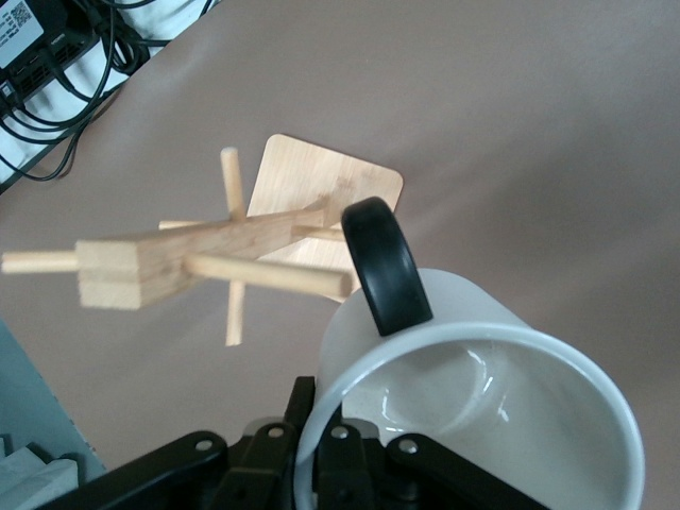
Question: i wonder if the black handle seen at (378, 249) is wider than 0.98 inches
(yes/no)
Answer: no

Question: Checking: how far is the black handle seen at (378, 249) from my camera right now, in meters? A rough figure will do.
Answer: 0.11 meters

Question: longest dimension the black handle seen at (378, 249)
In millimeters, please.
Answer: 37 millimeters

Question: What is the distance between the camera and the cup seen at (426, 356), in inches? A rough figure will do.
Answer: 8 inches

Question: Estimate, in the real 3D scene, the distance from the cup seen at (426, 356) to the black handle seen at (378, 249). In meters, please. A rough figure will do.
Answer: 0.10 meters

